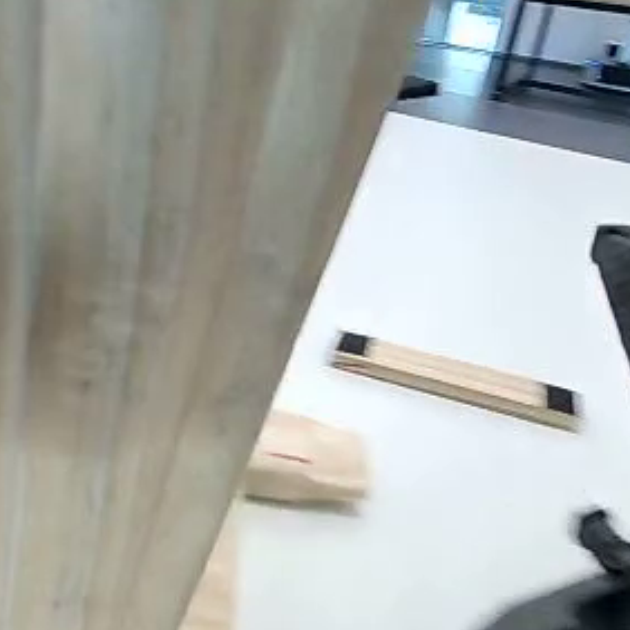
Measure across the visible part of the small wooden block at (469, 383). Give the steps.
True size ~ 13.9 cm
Edge pixels: (336, 348), (578, 412)
Size in pixels = sqrt((578 - 336)**2 + (412 - 348)**2) = 250 px
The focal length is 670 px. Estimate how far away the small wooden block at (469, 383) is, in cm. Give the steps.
Depth = focal length * true size / size in pixels = 670 * 13.9 / 250 = 37.3 cm
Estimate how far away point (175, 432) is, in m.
0.07
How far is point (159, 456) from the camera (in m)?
0.08
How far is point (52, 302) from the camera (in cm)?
6.7
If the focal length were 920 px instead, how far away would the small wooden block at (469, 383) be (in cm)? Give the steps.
Depth = focal length * true size / size in pixels = 920 * 13.9 / 250 = 51.2 cm
